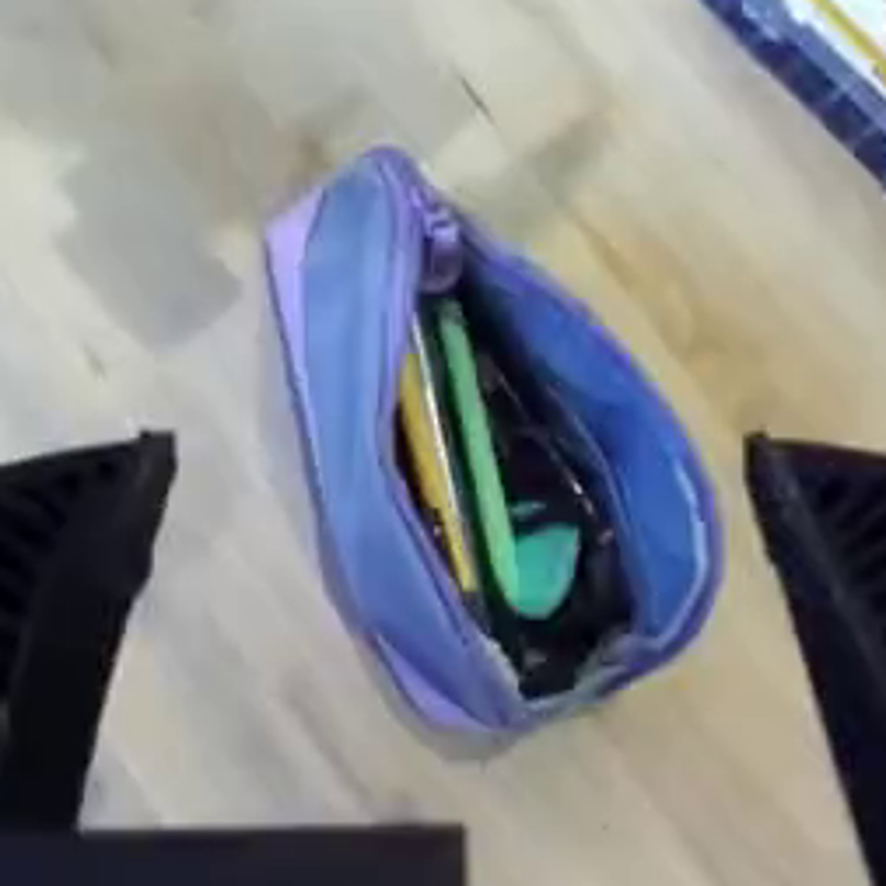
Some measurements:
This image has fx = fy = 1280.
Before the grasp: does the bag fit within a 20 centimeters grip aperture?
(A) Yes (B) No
(A) Yes
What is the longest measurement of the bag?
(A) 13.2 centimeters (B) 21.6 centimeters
(B) 21.6 centimeters
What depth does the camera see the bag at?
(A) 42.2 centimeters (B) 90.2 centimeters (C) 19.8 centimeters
(A) 42.2 centimeters
